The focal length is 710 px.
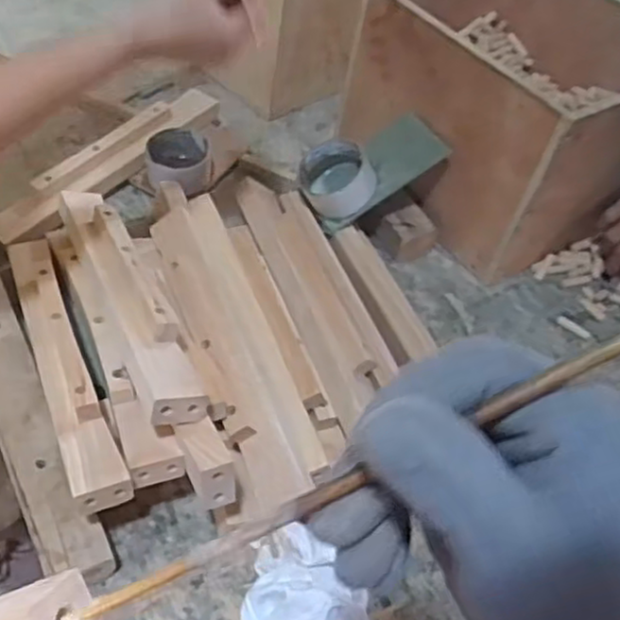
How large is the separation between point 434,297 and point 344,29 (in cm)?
45.3

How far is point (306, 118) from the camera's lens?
1130 millimetres

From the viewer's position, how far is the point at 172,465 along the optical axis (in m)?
0.58

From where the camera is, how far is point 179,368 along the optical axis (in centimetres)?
59.0

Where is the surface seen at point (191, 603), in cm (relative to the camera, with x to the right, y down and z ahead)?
(-10.3, 25.3, 59.6)

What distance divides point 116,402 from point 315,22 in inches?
26.21

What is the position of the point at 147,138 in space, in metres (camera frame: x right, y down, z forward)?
(-0.212, -0.222, 0.919)

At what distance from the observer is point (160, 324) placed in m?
0.61

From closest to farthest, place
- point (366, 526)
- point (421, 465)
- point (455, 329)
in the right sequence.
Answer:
point (421, 465) < point (366, 526) < point (455, 329)

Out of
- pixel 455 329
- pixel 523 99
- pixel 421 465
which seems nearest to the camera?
pixel 421 465

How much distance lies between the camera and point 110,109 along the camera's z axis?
1.02 metres

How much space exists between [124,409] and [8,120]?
0.26 m

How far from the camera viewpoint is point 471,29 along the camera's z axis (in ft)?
3.53

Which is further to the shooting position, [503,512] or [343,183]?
[343,183]

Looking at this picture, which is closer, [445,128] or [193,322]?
[193,322]

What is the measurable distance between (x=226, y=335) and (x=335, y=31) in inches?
23.13

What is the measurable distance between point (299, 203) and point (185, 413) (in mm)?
391

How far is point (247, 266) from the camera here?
78.0 cm

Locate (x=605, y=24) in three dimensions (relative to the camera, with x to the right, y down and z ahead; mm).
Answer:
(362, -355, 966)

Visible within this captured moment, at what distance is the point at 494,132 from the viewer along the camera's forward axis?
82.5cm

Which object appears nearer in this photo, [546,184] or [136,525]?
[136,525]

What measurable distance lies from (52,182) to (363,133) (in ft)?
1.41

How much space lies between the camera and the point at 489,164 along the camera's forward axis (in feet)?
2.79
